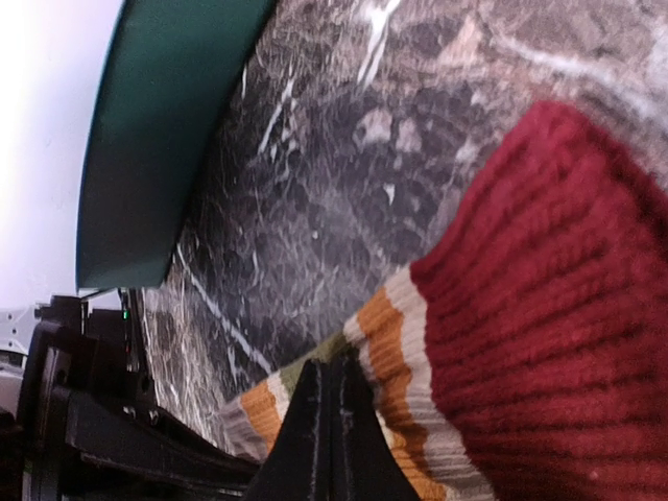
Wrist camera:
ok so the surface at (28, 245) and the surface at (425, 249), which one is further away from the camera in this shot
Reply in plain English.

It would be the surface at (28, 245).

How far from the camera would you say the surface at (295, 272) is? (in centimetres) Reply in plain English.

About 13.0 cm.

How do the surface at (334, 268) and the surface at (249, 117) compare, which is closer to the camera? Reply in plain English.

Pretty sure it's the surface at (334, 268).

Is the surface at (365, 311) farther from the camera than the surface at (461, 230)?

yes

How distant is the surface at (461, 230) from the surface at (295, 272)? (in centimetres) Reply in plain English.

About 7.3 cm, straight-line.

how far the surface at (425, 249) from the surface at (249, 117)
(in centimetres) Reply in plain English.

I get 13.7 cm.

